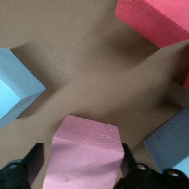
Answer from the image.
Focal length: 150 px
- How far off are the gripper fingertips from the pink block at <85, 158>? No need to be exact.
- 0.04 metres.
